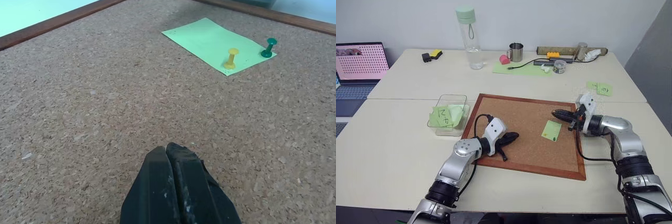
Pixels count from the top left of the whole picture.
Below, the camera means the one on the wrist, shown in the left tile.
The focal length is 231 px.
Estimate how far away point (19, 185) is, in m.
0.097
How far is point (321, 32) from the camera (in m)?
0.188
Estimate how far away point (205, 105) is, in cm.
12.9
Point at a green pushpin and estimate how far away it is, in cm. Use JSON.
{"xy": [269, 48], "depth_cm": 16.2}
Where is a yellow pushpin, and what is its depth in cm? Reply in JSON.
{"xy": [231, 57], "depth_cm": 15.1}
